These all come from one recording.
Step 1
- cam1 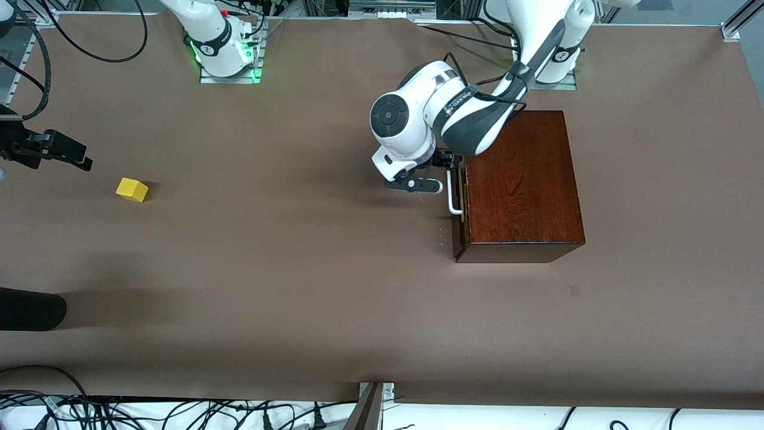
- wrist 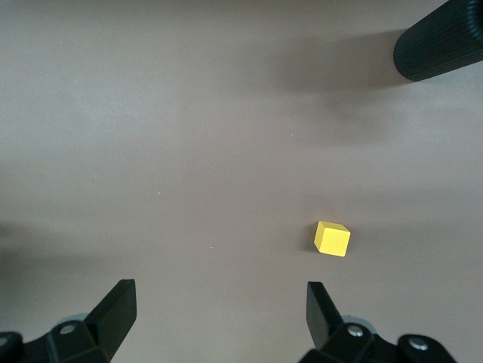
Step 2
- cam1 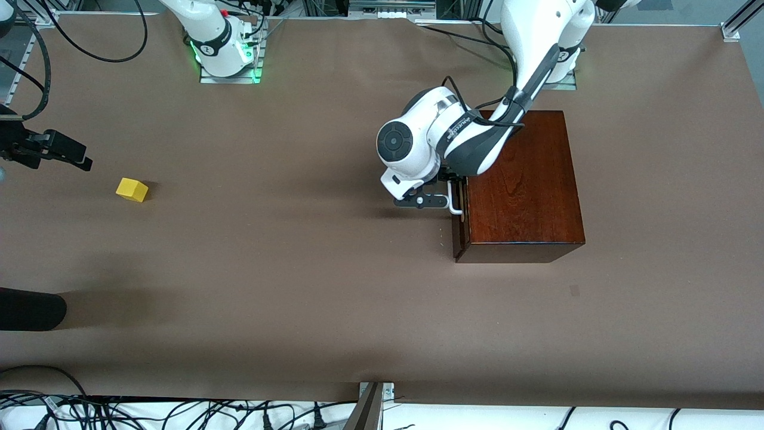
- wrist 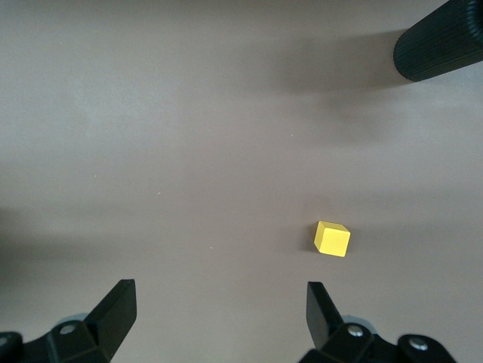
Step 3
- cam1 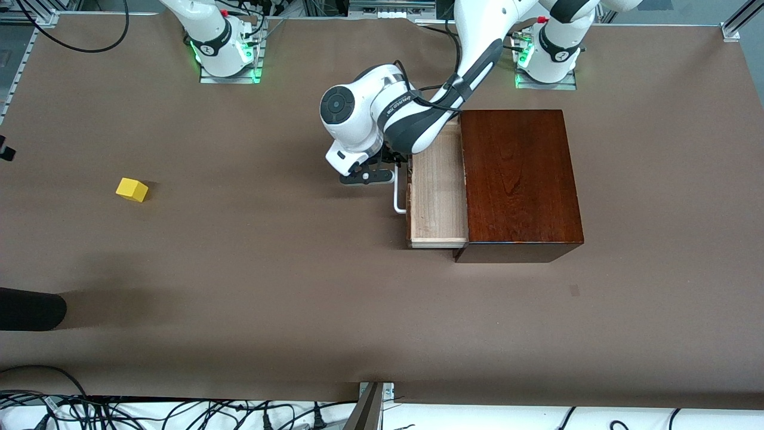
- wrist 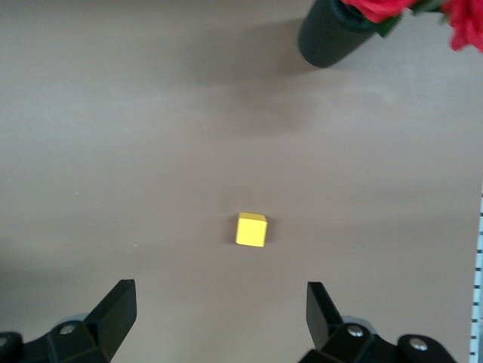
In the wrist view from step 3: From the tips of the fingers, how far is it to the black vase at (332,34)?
36.8 cm
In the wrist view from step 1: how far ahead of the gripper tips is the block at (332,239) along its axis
36.2 cm
